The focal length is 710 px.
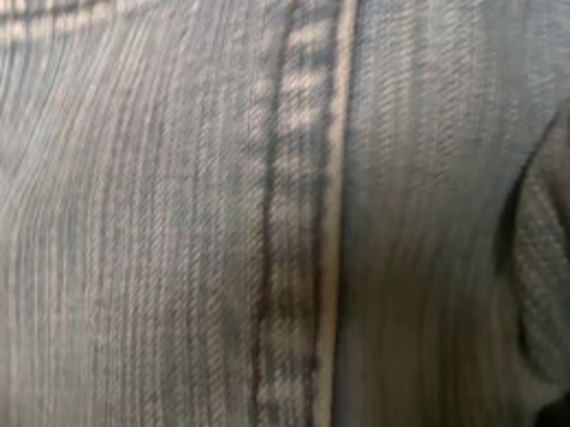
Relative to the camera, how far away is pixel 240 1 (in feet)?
0.434

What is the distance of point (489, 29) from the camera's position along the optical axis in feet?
0.397

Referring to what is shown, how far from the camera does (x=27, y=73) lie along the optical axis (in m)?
0.139

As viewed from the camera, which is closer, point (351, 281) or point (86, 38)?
point (351, 281)

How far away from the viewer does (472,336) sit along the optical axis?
0.373 feet

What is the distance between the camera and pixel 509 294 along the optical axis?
0.375 ft

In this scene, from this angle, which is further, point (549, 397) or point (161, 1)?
point (161, 1)

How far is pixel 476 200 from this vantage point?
0.116 m

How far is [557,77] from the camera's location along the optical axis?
0.388 ft

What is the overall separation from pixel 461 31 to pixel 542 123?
21 millimetres

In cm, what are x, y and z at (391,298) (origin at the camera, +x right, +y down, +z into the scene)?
(1.6, 1.3, 11.4)

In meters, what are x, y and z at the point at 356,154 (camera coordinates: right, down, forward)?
(0.011, -0.010, 0.118)

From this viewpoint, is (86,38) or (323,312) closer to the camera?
(323,312)

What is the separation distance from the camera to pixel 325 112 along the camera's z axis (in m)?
0.121

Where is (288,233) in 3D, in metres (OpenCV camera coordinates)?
(0.000, 0.003, 0.117)

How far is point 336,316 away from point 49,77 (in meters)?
0.074

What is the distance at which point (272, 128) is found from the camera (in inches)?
4.79

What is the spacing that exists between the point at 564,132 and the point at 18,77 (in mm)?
102

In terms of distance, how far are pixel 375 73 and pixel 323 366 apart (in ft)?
0.161

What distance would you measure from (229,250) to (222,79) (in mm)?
32

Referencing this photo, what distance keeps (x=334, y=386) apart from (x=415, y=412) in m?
0.013
